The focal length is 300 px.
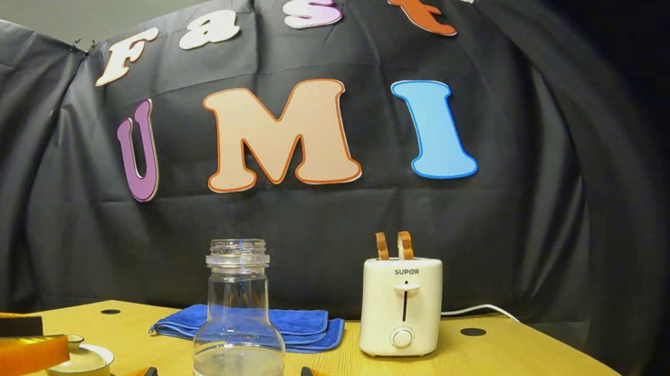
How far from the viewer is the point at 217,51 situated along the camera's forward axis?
816 mm

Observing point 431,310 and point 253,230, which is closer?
point 431,310

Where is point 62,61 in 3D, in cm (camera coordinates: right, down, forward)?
(-121.1, -87.9, 86.1)

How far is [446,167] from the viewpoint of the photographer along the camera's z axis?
2.127 ft

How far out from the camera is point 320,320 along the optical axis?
49.2cm

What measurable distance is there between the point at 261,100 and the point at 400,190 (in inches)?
16.72

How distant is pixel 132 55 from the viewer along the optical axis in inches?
34.66

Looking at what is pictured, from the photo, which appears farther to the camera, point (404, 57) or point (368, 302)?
point (404, 57)

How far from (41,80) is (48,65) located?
0.128 m

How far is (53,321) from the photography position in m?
0.342

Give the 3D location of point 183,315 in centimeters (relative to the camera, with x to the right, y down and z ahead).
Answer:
(-29.1, 28.5, 46.3)

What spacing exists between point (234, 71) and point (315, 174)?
17.41 inches

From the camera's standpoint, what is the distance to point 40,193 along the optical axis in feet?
2.361

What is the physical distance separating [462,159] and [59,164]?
4.368 feet

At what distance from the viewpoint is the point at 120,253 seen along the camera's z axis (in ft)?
2.185

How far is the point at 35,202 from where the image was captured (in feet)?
2.320

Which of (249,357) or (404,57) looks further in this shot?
(404,57)
